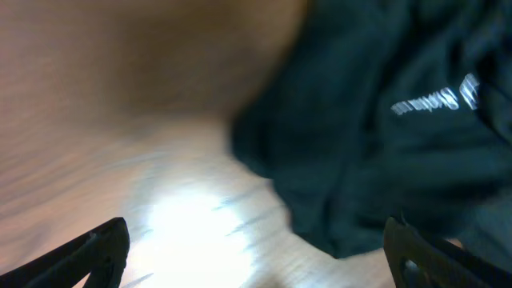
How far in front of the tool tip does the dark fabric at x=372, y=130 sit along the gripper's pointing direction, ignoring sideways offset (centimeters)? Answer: About 11.5 cm along the axis.
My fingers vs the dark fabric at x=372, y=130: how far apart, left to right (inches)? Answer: Something like 3.6 in to the right.
